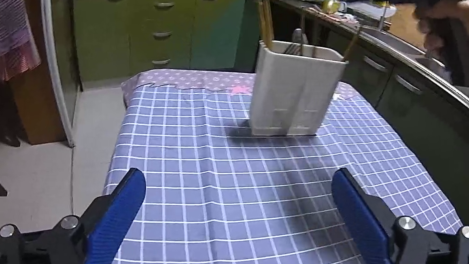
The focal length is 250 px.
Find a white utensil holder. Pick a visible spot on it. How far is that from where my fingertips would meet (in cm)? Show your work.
Where the fingertips would meet: at (237, 170), depth ≈ 13.1 cm
White utensil holder: at (295, 89), depth ≈ 39.3 cm
Forward = object depth - fingertip depth = 39.3 - 13.1 = 26.2 cm
Right of the fingertips ≈ 9.2 cm
Down from the fingertips ≈ -6.0 cm
Straight-line distance = √(forward² + right² + down²) = √(26.2² + 9.2² + (-6.0)²) = 28.4 cm
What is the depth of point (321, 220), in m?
0.302
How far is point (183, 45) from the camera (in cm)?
182.0
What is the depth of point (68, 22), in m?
1.272
